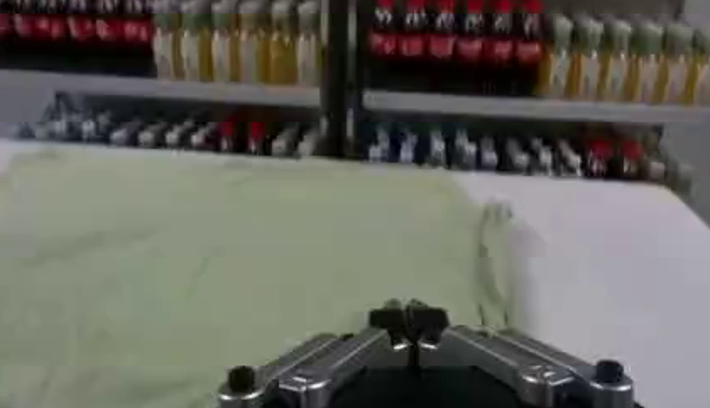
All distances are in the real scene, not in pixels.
Quick check: how far is point 688,329 from point 555,95?
104 centimetres
Estimate the camera's range to point 496,220.
55 centimetres
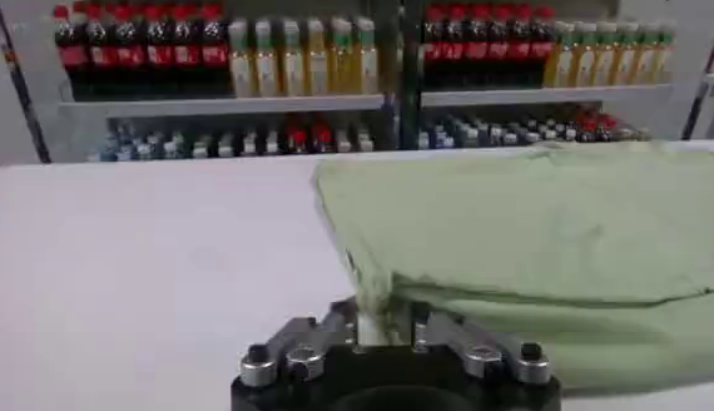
Quick check: how far is point 610,24 from point 143,30?
137 centimetres
Estimate the camera's range to point 406,1.
105 centimetres
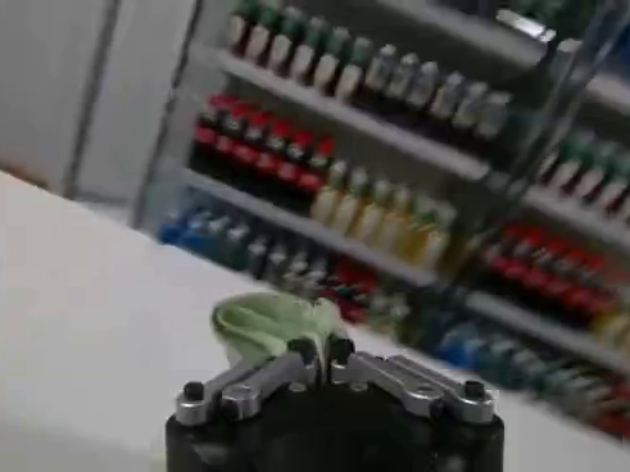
Quick check: how far is point 208,202 from point 25,101?
111 centimetres
Estimate the camera's range to point 440,223.
133 centimetres
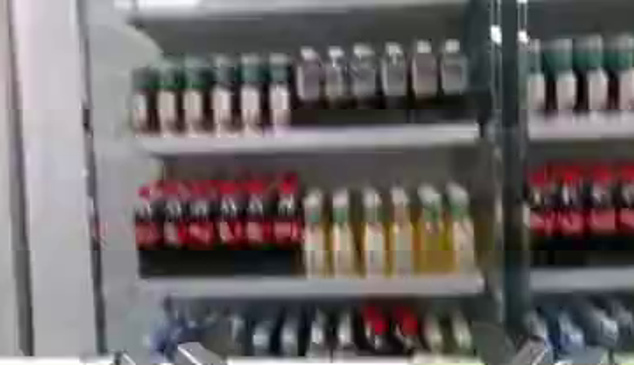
Quick check: how far is point 14,258 from point 277,115?
128 centimetres
Estimate the camera's range to point 157,327.
154 centimetres
